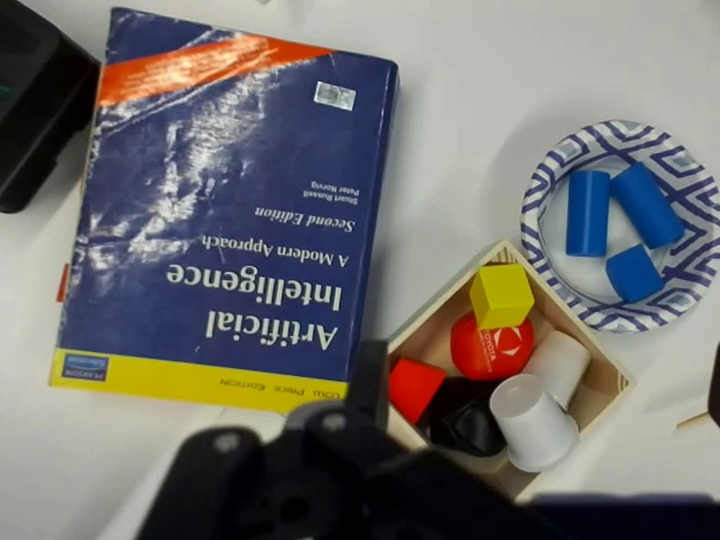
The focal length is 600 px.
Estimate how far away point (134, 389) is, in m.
0.378
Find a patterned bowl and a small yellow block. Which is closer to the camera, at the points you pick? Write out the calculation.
Patterned bowl: pixel (614, 144), depth ≈ 44.0 cm
Small yellow block: pixel (502, 295), depth ≈ 38.4 cm
Depths: 38.4 < 44.0
Closer to the camera: small yellow block
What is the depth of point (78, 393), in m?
0.424
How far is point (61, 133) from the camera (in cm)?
39.3
